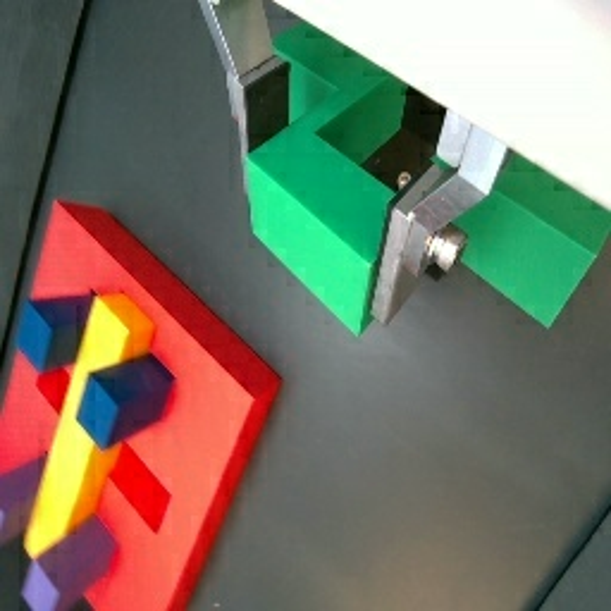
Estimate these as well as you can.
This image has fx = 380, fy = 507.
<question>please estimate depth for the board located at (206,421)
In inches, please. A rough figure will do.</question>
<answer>About 11in.</answer>
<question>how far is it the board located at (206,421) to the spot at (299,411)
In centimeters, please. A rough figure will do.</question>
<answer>Roughly 8cm in a straight line.</answer>
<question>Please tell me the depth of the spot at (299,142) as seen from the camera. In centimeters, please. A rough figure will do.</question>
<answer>Depth: 16cm.</answer>
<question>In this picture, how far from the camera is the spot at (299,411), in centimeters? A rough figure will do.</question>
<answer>Roughly 32cm.</answer>
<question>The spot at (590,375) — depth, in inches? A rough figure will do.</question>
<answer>I'd say 9in.</answer>
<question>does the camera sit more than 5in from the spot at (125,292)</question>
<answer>yes</answer>
